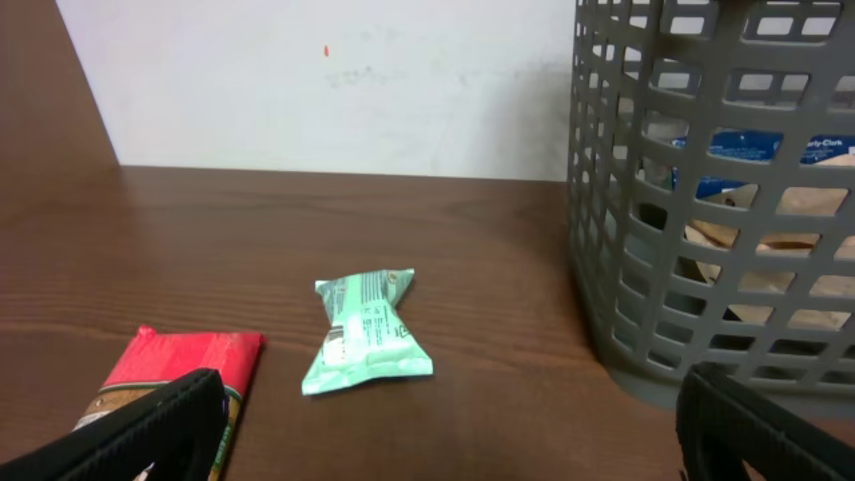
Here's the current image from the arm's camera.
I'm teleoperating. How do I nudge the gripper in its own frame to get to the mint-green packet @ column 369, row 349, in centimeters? left 4.1, down 12.5 and forward 16.4
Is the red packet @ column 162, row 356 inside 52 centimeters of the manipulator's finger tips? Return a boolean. True
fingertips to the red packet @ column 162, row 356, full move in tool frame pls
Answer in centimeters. left 18.5, down 13.1 and forward 16.2
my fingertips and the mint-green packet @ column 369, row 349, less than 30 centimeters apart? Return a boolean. True
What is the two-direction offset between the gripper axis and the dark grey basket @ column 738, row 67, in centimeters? right 11.9 and up 6.0
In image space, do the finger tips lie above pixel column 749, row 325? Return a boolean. False
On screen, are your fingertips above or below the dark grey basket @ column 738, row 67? Below
